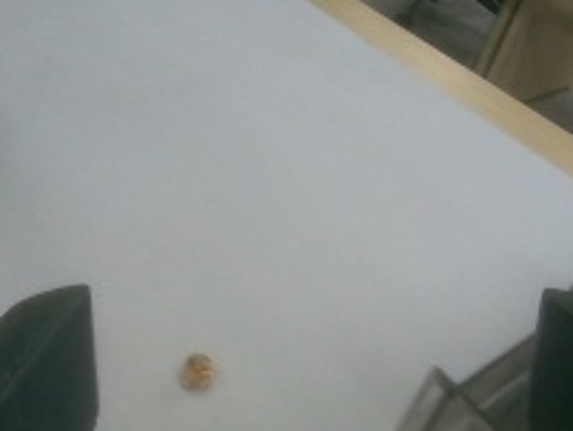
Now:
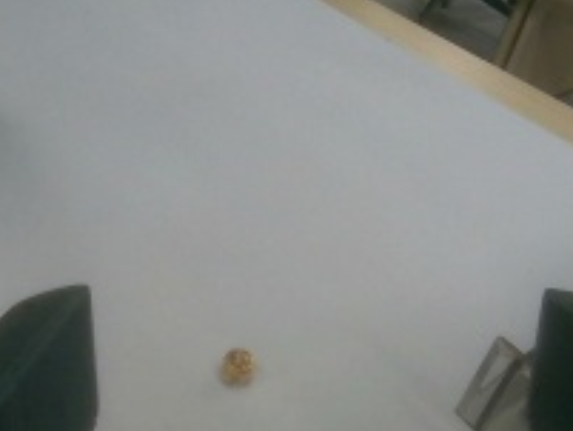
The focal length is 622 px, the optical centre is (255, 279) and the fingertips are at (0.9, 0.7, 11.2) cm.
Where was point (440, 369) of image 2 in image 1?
[395, 383]
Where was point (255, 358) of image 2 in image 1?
[215, 363]
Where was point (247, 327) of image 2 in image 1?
[207, 332]
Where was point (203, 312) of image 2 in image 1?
[166, 315]
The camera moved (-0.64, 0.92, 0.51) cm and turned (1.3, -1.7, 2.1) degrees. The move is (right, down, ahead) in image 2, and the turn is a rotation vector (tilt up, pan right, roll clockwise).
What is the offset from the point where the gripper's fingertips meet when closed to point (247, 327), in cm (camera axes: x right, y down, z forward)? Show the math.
Match in image 1: (207, 332)
Lens distortion: small
With the camera's turn undone = (207, 332) rotated by (-1.3, 1.7, -2.1) degrees = (228, 348)
Disparity in y = 348 - 327 = 21 px
Pixels from centre = 348 - 279 = 69 px
Depth = (focal length · move down - pixels from centre · move ahead) / disparity = (622 · 0.92 - 69 · 0.51) / 21 = (572.24 - 35.19) / 21 = 537.05 / 21 = 25.6 cm
Right of the camera = (x - centre x) · depth / focal length = (247 - 255) · 25.6 / 622 = -0.3 cm
Down from the camera = (y - centre y) · depth / focal length = (327 - 279) · 25.6 / 622 = 2.0 cm
From the fingertips = (right, down, depth) - fingertips = (-0.3, 2.0, 25.6) - (0.9, 0.7, 11.2) = (-1.2, 1.3, 14.4) cm
Between the fingers? no
